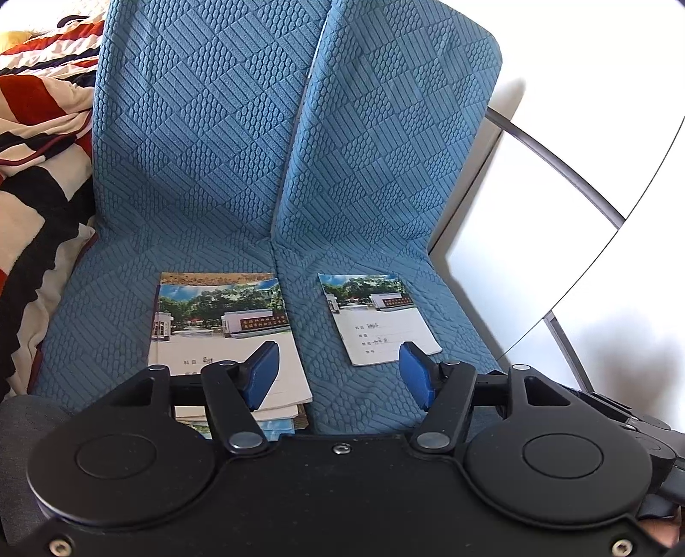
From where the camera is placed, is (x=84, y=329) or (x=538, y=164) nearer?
(x=84, y=329)

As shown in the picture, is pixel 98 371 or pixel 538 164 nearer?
pixel 98 371

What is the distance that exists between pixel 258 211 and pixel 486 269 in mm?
509

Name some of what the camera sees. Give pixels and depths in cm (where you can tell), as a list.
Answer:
- striped blanket [39,163]
- single notebook [379,323]: 53.2 cm
- white wall [578,107]: 43.8 cm

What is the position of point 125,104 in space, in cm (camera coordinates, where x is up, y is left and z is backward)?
(26.7, 34.5, -36.4)

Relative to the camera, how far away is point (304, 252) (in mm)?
602

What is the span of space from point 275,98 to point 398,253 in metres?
0.41

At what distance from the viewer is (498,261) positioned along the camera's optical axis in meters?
0.65

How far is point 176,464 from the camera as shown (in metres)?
0.05

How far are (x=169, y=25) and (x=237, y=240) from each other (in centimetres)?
40.5

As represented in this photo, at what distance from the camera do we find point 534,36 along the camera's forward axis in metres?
0.48

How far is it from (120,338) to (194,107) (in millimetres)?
359

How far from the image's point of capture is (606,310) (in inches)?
16.31

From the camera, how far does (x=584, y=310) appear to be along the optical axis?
0.46 meters

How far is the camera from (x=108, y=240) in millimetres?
454

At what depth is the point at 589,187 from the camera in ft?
1.47

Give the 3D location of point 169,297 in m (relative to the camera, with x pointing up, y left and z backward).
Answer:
(-0.032, 0.234, -0.385)

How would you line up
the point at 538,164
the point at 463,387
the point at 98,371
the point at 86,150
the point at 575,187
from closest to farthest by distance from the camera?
the point at 463,387, the point at 98,371, the point at 86,150, the point at 575,187, the point at 538,164
